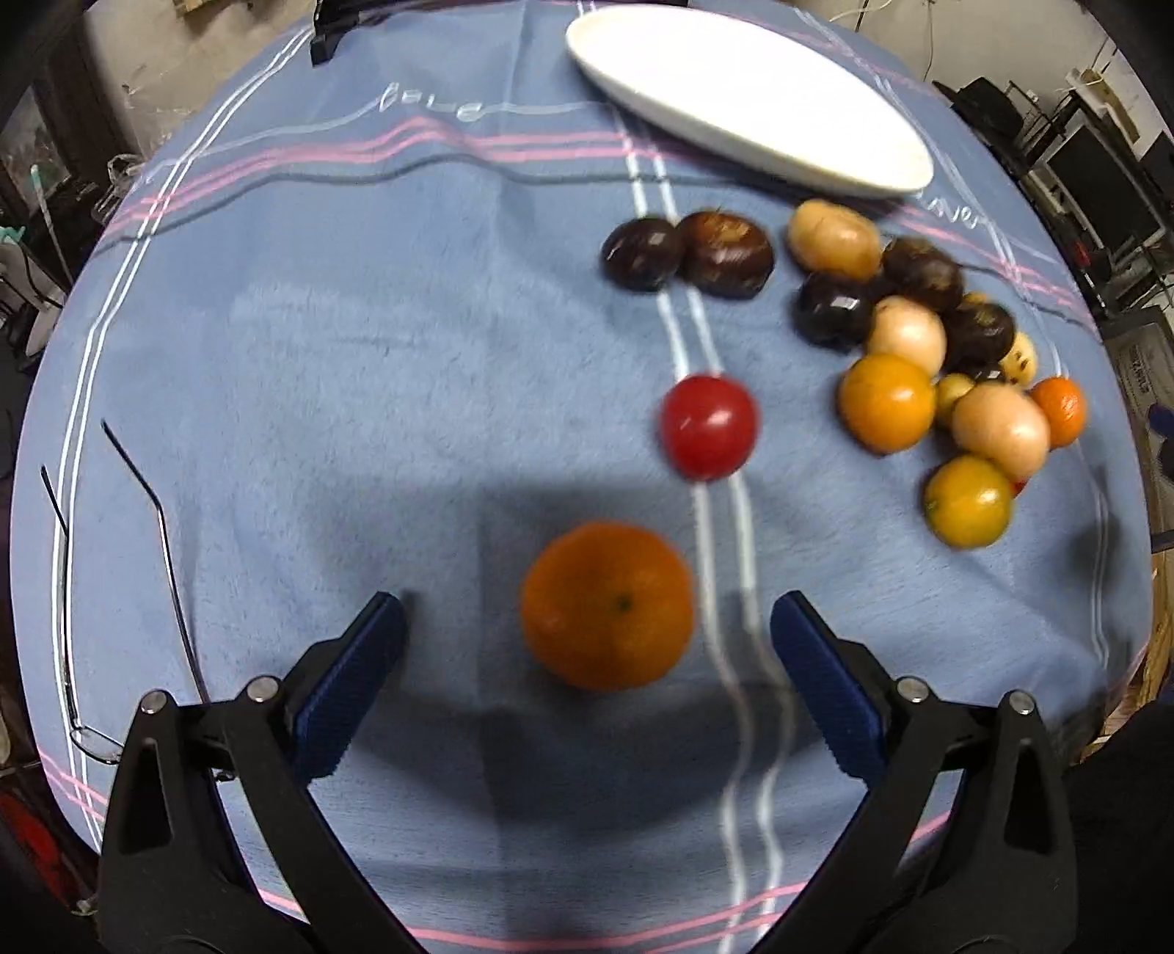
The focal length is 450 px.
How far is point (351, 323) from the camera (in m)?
0.14
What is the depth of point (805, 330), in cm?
16.0
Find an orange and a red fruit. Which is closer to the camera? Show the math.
Orange: at (609, 591), depth ≈ 9.9 cm
Red fruit: at (706, 412), depth ≈ 12.5 cm
Comparison: 9.9 < 12.5
Closer: orange
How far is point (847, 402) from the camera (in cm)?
14.3
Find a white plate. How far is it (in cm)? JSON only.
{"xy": [760, 117], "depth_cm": 20.9}
